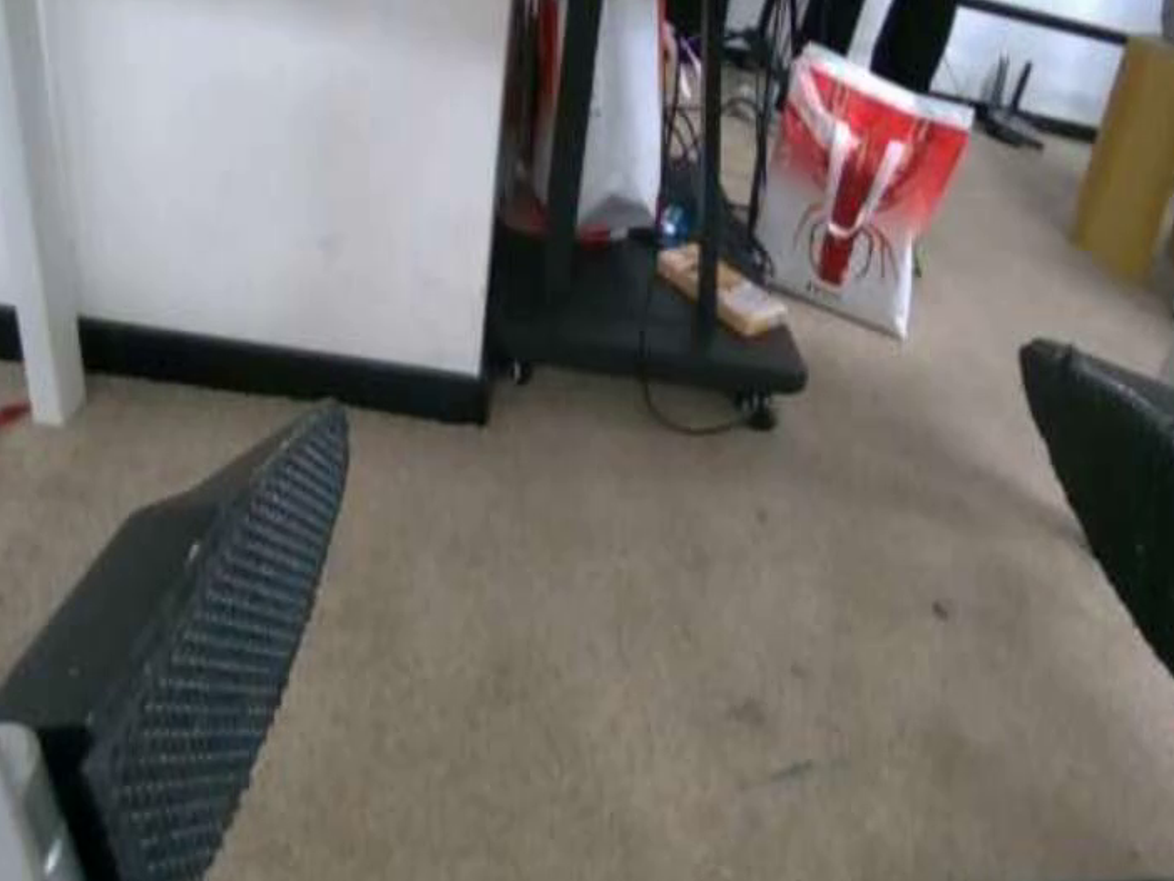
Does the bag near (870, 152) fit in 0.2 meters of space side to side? no
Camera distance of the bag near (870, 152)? 129.0 centimeters
